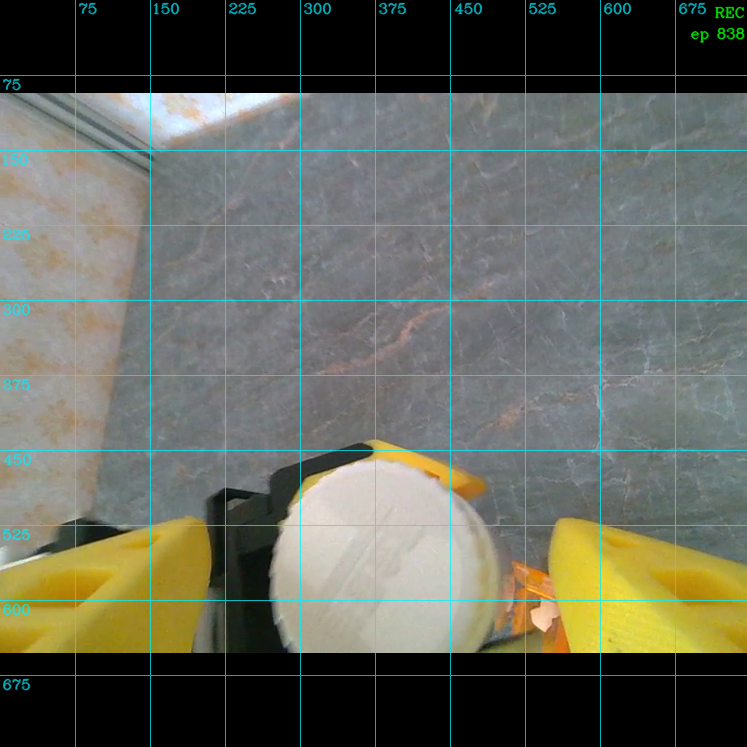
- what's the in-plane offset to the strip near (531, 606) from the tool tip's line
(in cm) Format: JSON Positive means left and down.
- {"left_cm": -9.9, "down_cm": 19.5}
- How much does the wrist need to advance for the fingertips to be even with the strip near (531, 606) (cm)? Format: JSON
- {"estimate_cm": 12.8}
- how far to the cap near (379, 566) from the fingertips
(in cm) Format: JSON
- {"estimate_cm": 1.2}
